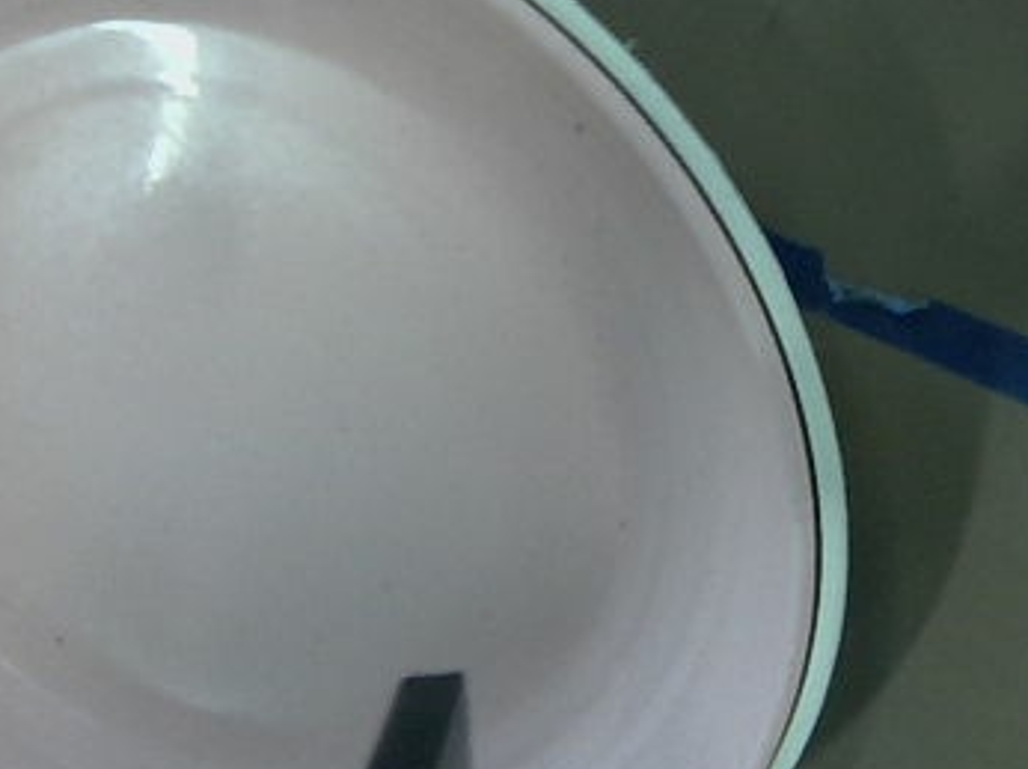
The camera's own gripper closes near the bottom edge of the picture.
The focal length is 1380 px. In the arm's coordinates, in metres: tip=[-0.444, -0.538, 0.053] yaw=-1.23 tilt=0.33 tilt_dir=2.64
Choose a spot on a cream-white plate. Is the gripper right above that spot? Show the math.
Cream-white plate: at (233, 319)
Spot straight below the gripper: (805, 551)
Error right in the picture ≈ -0.099 m
Error up in the picture ≈ 0.021 m
Picture right, in the arm's axes = (cos(yaw), sin(yaw)) = (cos(-1.23), sin(-1.23)) = (0.334, -0.942)
Picture up, in the arm's axes = (-sin(yaw), cos(yaw)) = (0.942, 0.334)
Move = error right × picture right + error up × picture up = -0.099 × (0.334, -0.942) + 0.021 × (0.942, 0.334) = (-0.013, 0.100) m
Target = tip + move = (-0.444, -0.538) + (-0.013, 0.100) = (-0.457, -0.438) m
Length of the move = √((-0.013)² + 0.100²) = 0.101 m
Lined up (within 0.02 m)? 0.101 ≥ 0.02, so no
